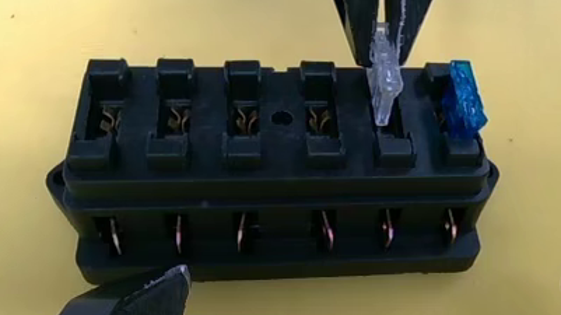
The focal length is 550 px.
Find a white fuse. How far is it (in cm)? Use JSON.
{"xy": [384, 83], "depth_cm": 11.5}
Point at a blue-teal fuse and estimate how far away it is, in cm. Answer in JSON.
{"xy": [465, 100], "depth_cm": 12.0}
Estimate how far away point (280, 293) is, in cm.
13.7
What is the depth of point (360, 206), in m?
0.122
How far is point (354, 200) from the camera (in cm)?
12.1
